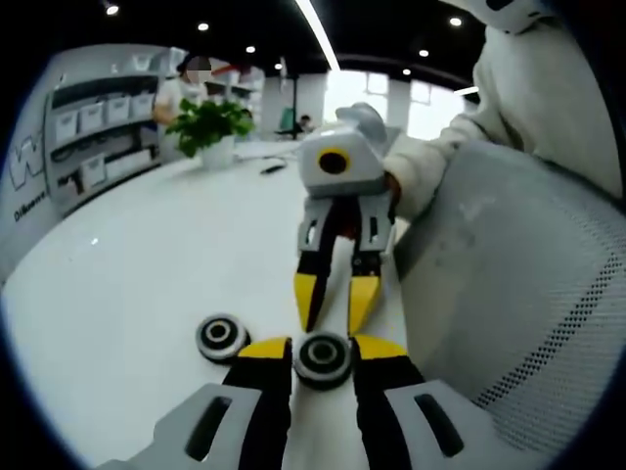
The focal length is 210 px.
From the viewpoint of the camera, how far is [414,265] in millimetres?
250

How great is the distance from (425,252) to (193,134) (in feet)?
2.59

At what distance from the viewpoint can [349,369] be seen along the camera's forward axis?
0.13m

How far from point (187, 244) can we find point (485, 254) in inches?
14.55

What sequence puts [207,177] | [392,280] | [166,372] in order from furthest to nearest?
[207,177]
[392,280]
[166,372]

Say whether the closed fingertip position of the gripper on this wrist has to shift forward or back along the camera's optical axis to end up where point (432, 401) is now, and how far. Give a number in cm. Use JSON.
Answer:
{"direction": "back", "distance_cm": 7.0}

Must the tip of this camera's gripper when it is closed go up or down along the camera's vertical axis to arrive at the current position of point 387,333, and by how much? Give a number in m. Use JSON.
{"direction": "down", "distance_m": 0.023}

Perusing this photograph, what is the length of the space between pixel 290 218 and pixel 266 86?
5.49m

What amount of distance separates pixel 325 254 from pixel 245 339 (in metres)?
0.10

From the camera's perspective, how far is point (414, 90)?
3.77 m

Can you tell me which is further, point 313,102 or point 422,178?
point 313,102

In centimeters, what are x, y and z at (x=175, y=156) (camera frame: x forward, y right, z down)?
(154.0, -138.1, -81.7)

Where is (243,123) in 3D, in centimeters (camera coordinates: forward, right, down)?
(64.7, -28.0, -43.3)

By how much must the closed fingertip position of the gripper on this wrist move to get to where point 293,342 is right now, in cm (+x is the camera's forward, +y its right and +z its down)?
(4.0, -2.4, 2.4)

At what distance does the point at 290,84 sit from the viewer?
3952 mm

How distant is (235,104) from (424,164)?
748mm

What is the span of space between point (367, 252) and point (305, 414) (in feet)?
0.43

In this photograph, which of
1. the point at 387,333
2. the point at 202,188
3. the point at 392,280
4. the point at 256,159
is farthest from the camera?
the point at 256,159

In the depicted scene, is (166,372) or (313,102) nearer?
(166,372)

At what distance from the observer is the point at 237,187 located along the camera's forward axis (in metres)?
0.50

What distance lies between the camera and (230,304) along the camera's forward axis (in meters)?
0.18

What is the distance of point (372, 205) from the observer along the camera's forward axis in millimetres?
181

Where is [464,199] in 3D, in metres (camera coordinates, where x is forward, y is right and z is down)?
(0.199, 0.171, -0.049)

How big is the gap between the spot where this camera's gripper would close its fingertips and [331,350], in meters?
0.03

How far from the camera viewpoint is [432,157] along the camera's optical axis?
24.1cm

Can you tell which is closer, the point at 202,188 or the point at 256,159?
the point at 202,188

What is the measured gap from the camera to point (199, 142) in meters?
0.60
